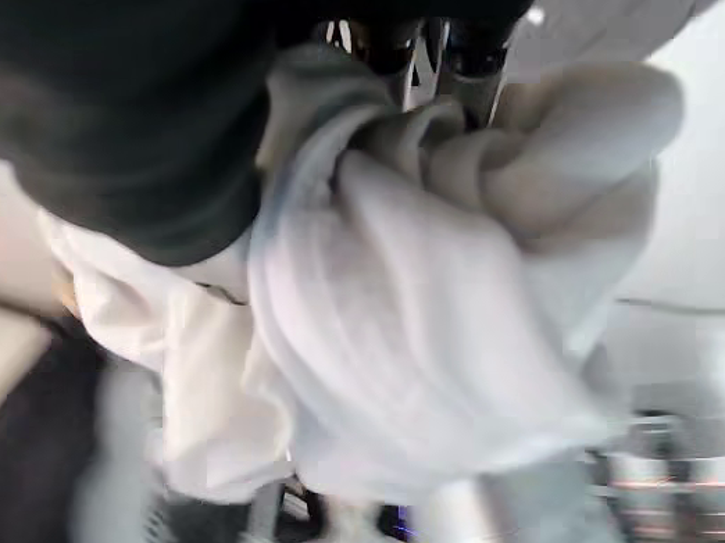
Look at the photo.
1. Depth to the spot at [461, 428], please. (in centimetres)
From the viewpoint of this photo, the spot at [461, 428] is 9.4 centimetres away.
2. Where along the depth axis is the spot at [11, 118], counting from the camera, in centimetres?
The spot at [11, 118] has a depth from the camera of 6.0 centimetres.
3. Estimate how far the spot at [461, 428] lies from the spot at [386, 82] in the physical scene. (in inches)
The estimated distance from the spot at [461, 428] to the spot at [386, 82] is 4.0 inches.
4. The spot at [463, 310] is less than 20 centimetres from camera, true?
yep
